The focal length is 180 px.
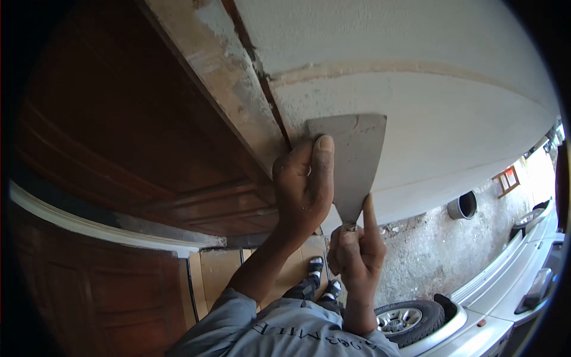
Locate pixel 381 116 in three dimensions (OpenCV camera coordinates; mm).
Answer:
(81, -62, 141)

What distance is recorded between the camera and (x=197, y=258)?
4.134ft

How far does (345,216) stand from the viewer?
196 millimetres

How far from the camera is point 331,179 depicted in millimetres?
153

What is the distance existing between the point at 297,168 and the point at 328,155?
2.9cm

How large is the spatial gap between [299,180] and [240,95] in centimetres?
8.6

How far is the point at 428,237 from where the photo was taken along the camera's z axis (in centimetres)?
138.8

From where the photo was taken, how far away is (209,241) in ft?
4.231

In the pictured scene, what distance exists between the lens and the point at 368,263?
18.7cm

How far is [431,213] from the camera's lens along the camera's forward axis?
1483 millimetres

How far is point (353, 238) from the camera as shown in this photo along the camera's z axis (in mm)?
189

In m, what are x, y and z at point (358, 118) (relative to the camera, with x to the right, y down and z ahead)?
(0.059, -0.059, 0.144)

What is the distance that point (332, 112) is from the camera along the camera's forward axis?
0.139 meters

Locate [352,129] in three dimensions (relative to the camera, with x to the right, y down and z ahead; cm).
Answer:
(5.4, -5.0, 14.9)

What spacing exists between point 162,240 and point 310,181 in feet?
3.580
